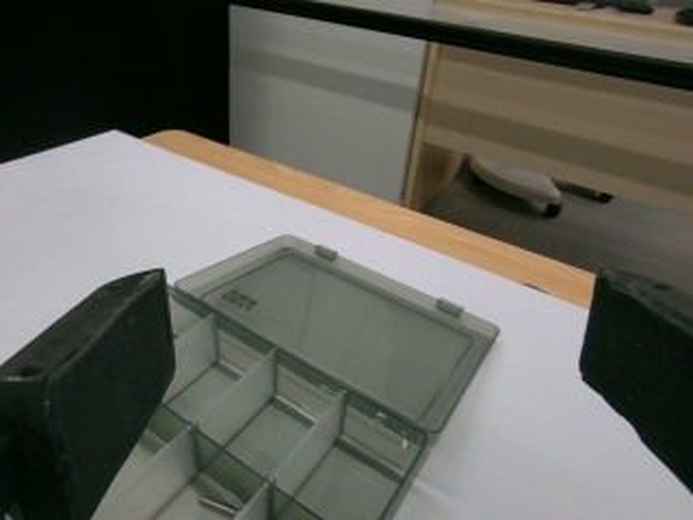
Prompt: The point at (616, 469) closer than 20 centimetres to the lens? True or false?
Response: false

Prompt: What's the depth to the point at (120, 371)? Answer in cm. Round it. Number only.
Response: 7

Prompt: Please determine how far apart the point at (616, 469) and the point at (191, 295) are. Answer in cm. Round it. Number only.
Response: 27

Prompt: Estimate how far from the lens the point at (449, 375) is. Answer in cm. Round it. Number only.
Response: 31

